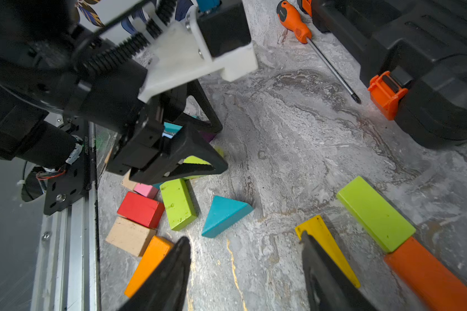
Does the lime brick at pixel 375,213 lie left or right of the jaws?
The answer is right.
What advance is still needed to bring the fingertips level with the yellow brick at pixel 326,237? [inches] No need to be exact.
2 inches more.
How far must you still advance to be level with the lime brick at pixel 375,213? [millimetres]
Approximately 67 millimetres.
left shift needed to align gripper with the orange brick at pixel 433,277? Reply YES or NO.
NO.
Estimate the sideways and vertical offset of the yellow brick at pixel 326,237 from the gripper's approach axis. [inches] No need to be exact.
Aligning the claw with the yellow brick at pixel 326,237 in the tool frame takes 3 inches to the right and 3 inches down.
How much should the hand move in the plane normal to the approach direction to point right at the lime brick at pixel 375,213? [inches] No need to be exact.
Aligning the claw with the lime brick at pixel 375,213 in the gripper's frame takes 5 inches to the right and 2 inches down.
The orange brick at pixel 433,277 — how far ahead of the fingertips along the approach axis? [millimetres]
The orange brick at pixel 433,277 is 25 millimetres ahead.
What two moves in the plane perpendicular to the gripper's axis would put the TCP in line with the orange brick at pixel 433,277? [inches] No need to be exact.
To center the orange brick at pixel 433,277 on the tool axis, the gripper moves 6 inches to the right and 3 inches down.
